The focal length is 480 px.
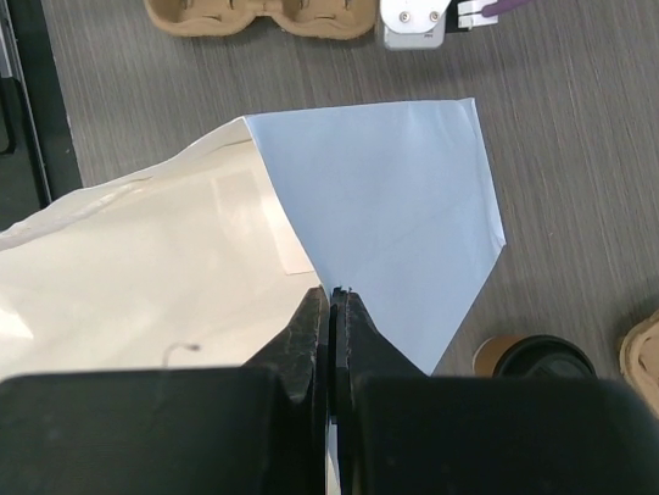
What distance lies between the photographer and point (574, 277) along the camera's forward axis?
473mm

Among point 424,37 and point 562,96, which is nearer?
point 424,37

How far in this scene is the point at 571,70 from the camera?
47.0 centimetres

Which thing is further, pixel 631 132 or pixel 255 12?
pixel 631 132

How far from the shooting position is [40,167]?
1.511ft

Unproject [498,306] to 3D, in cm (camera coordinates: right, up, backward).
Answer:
(16.9, -5.9, -47.1)

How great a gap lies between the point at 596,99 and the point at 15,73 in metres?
0.569

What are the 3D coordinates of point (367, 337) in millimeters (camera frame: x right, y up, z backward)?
(8, -19, -101)

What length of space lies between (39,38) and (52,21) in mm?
21

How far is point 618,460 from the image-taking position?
0.100 ft

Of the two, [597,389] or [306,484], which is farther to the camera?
[306,484]

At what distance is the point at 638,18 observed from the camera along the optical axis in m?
0.471

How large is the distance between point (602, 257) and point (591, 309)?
2.10 inches

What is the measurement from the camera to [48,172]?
461mm

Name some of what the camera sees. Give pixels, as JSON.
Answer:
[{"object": "paper bag", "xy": [380, 221]}]

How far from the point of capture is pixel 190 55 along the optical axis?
45.6 cm

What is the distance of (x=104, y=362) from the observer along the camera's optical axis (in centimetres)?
42.5

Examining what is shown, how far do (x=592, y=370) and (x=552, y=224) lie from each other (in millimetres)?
153
